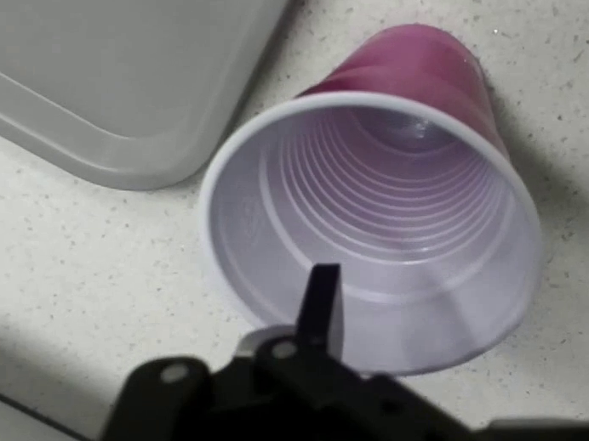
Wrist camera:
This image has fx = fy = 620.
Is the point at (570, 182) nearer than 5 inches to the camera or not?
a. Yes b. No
b
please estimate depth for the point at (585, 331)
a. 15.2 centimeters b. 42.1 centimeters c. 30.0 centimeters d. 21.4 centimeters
c
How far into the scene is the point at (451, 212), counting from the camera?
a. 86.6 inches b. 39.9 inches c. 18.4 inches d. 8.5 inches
d
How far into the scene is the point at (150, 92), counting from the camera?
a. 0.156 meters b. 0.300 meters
b
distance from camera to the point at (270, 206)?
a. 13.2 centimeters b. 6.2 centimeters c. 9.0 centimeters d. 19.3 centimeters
d
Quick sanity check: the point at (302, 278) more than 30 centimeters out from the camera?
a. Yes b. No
b
